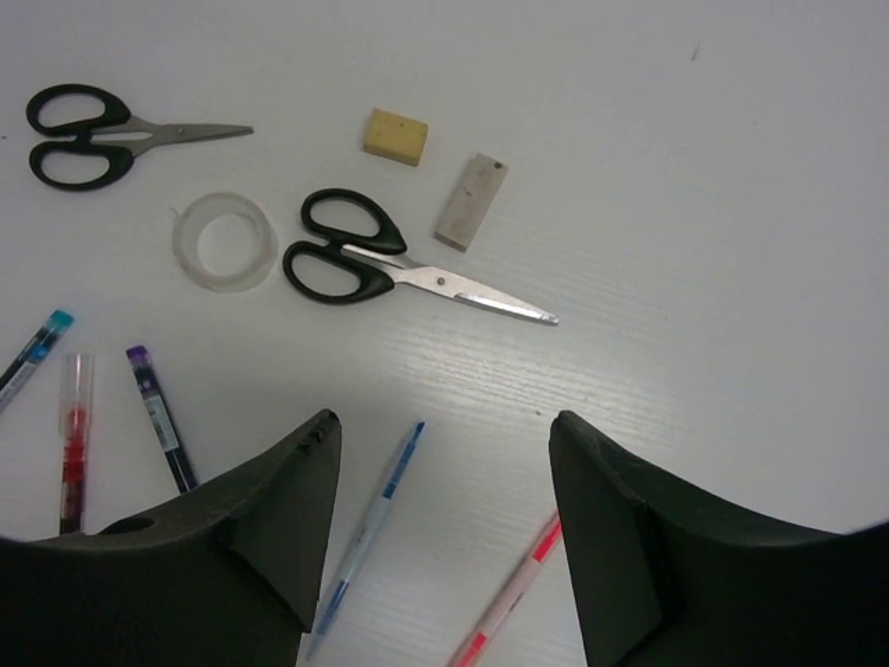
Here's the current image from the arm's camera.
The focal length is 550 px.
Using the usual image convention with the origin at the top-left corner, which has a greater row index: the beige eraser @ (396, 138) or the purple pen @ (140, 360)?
the purple pen
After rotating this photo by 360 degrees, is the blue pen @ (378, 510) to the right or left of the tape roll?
right
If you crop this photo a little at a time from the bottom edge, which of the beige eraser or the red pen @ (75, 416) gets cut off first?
the red pen
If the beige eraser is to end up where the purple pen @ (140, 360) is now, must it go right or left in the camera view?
left
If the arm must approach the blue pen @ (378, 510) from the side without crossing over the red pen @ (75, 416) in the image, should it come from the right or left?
right
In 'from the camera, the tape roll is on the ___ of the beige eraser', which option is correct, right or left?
left
